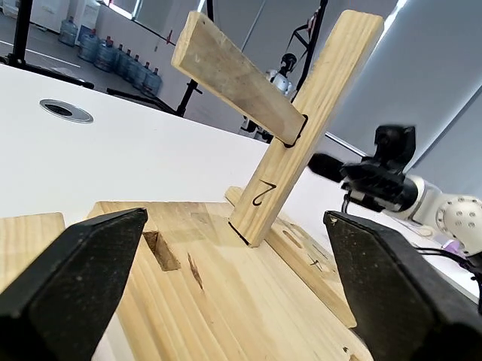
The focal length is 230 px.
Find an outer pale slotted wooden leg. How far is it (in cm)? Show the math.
Pixel: (357, 30)
Opposite edges: (243, 237), (366, 14)
Apparent size = sqrt((366 - 243)^2 + (237 - 14)^2) = 255 px
True size: about 20.8 cm
Depth = focal length * true size / apparent size = 230 * 20.8 / 255 = 18.8 cm
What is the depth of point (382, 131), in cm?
27.4
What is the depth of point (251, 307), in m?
0.15
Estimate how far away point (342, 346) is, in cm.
16.1
